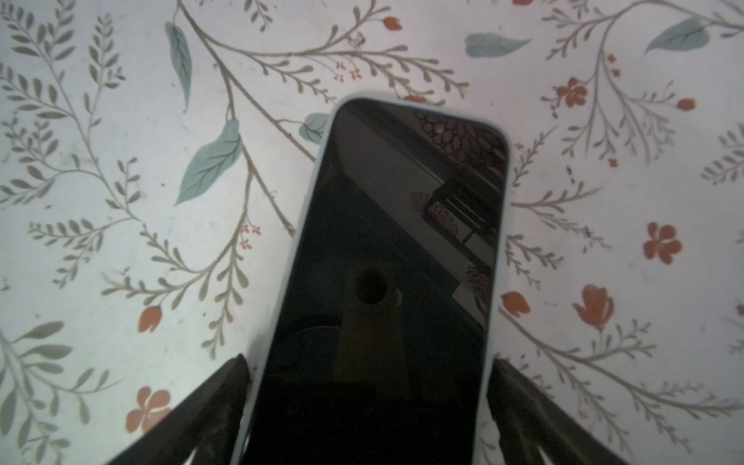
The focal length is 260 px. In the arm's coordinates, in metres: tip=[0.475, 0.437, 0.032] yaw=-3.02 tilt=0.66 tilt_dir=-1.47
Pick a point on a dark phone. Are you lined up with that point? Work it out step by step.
Dark phone: pixel (370, 381)
Going straight down, the gripper lands at: (366, 371)
Error right in the picture: about 0.002 m
Error up in the picture: about -0.003 m
Picture right, in the arm's axes = (cos(yaw), sin(yaw)) = (cos(-3.02), sin(-3.02)) = (-0.993, -0.121)
Picture up, in the arm's axes = (-sin(yaw), cos(yaw)) = (0.121, -0.993)
Move = error right * picture right + error up * picture up = 0.002 * (-0.993, -0.121) + (-0.003) * (0.121, -0.993) = (-0.002, 0.003) m
New position = tip + move = (0.475, 0.437) + (-0.002, 0.003) = (0.473, 0.440) m
Distance to move = sqrt((-0.002)^2 + 0.003^2) = 0.004 m
Lined up (within 0.02 m)? 0.004 < 0.02, so yes
